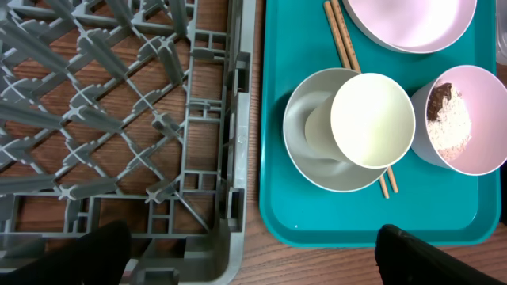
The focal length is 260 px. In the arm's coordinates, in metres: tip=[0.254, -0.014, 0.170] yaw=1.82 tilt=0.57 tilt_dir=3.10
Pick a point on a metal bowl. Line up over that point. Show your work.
Metal bowl: at (301, 150)
Where the gripper would land: (230, 202)
Error right in the image ≈ 0.084 m
Error up in the image ≈ 0.043 m
Image right, in the arm's axes = (cos(yaw), sin(yaw)) = (cos(1.82), sin(1.82)) = (-0.247, 0.969)
Image up, in the arm's axes = (-sin(yaw), cos(yaw)) = (-0.969, -0.247)
Move = error right × image right + error up × image up = 0.084 × (-0.247, 0.969) + 0.043 × (-0.969, -0.247) = (-0.062, 0.071) m
New position = tip + move = (0.254, -0.014) + (-0.062, 0.071) = (0.192, 0.057) m
Length of the move = √((-0.062)² + 0.071²) = 0.094 m
Lined up to begin with (within 0.02 m)? 0.094 ≥ 0.02, so no
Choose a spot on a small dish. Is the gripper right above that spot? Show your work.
Small dish: at (485, 112)
Where the gripper would land: (230, 202)
Error right in the image ≈ 0.300 m
Error up in the image ≈ 0.090 m
Image right, in the arm's axes = (cos(yaw), sin(yaw)) = (cos(1.82), sin(1.82)) = (-0.247, 0.969)
Image up, in the arm's axes = (-sin(yaw), cos(yaw)) = (-0.969, -0.247)
Move = error right × image right + error up × image up = 0.300 × (-0.247, 0.969) + 0.090 × (-0.969, -0.247) = (-0.161, 0.268) m
New position = tip + move = (0.254, -0.014) + (-0.161, 0.268) = (0.093, 0.254) m
Length of the move = √((-0.161)² + 0.268²) = 0.313 m
Lined up (within 0.02 m)? 0.313 ≥ 0.02, so no
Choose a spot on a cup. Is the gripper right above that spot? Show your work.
Cup: at (372, 119)
Where the gripper would land: (230, 202)
Error right in the image ≈ 0.116 m
Error up in the image ≈ 0.064 m
Image right, in the arm's axes = (cos(yaw), sin(yaw)) = (cos(1.82), sin(1.82)) = (-0.247, 0.969)
Image up, in the arm's axes = (-sin(yaw), cos(yaw)) = (-0.969, -0.247)
Move = error right × image right + error up × image up = 0.116 × (-0.247, 0.969) + 0.064 × (-0.969, -0.247) = (-0.091, 0.097) m
New position = tip + move = (0.254, -0.014) + (-0.091, 0.097) = (0.163, 0.083) m
Length of the move = √((-0.091)² + 0.097²) = 0.133 m
Lined up (within 0.02 m)? 0.133 ≥ 0.02, so no
